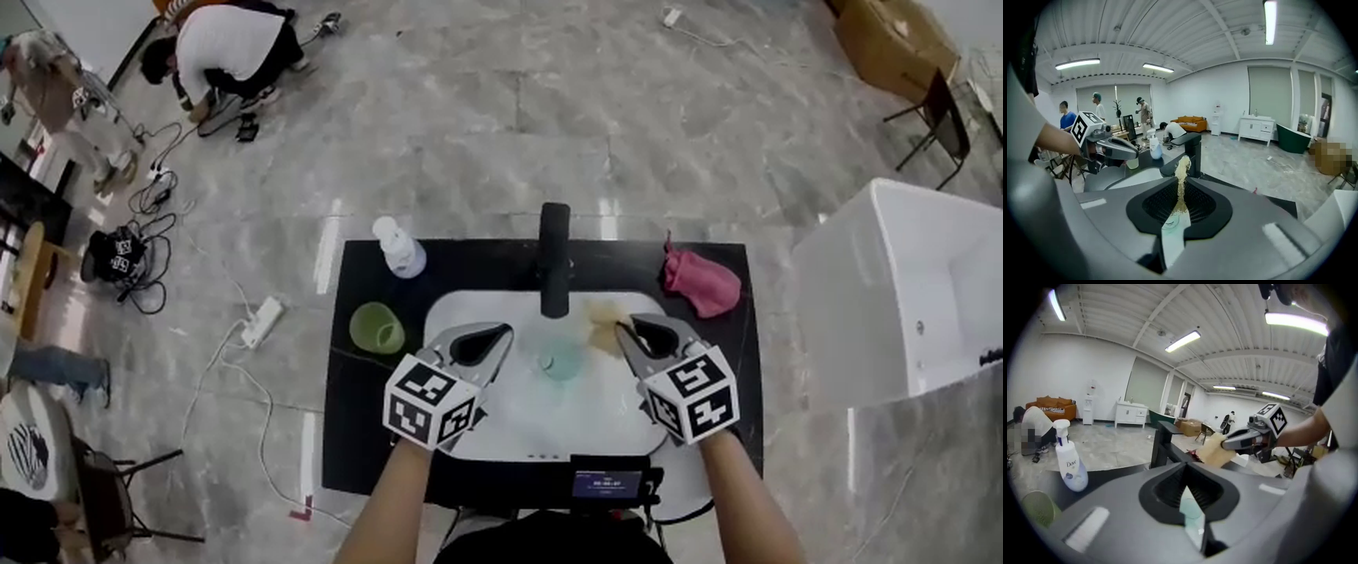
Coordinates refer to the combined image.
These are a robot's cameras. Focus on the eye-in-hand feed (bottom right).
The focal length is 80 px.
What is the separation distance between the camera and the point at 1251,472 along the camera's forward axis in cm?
31.8

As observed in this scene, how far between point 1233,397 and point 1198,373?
2459 millimetres

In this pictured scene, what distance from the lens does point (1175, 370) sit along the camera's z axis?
3.509 m

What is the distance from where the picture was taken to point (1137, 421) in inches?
102.72

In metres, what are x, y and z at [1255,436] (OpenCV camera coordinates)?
(0.174, 0.034, 0.159)

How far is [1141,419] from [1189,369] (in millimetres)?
3046

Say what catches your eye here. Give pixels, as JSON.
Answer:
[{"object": "ribbed white ceiling", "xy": [1116, 317]}]

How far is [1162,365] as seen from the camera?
307.3 centimetres

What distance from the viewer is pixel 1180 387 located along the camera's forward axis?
4.131 metres

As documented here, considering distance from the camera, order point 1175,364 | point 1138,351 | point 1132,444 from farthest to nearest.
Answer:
1. point 1175,364
2. point 1138,351
3. point 1132,444

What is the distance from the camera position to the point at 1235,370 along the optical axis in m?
2.408

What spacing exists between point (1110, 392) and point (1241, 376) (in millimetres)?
4843

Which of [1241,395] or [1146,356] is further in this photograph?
[1241,395]

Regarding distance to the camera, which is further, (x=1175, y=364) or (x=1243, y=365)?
(x=1175, y=364)

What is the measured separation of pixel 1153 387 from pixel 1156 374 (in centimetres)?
61.3

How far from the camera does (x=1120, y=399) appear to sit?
234.6 centimetres

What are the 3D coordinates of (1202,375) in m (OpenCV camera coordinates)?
(0.915, -2.404, 3.783)

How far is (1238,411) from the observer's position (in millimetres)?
4087
